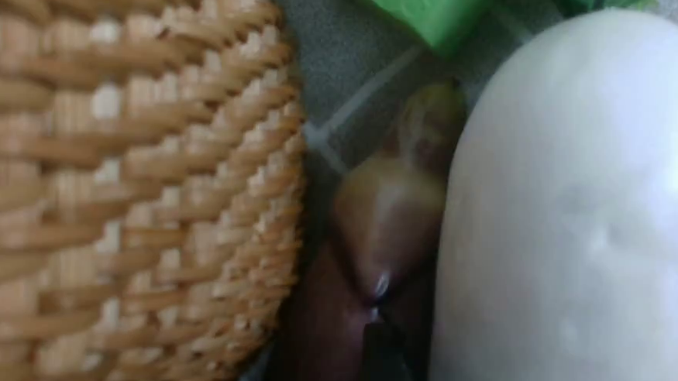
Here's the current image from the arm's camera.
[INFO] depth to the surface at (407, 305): 115 millimetres
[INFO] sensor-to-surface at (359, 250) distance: 118 millimetres
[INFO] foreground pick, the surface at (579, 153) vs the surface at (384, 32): the surface at (579, 153)
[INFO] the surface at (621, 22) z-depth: 107 millimetres
